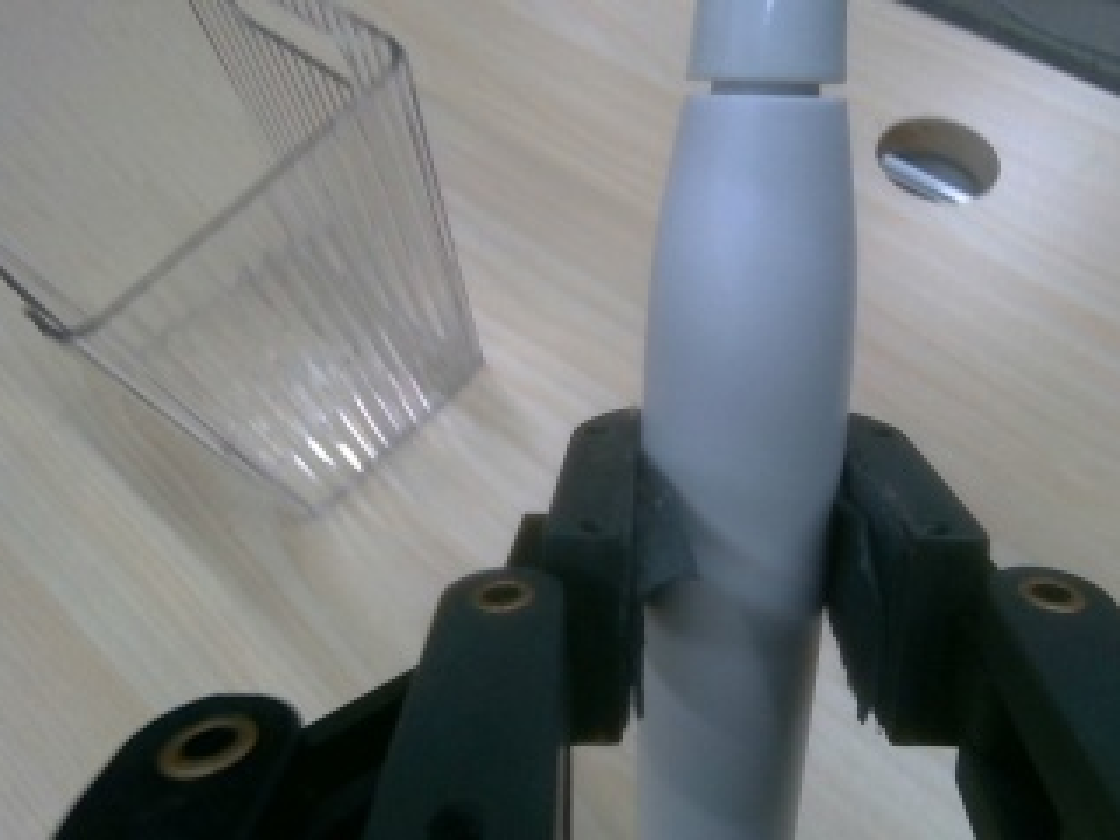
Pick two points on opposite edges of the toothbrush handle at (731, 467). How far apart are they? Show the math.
Real size ≈ 2.2 cm
Edge pixels: (652, 462), (838, 474)
Size in the image = √((838 - 652)² + (474 - 462)²) = 186 px
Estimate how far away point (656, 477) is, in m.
0.091
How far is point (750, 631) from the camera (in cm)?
9.1
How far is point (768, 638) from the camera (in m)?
0.092
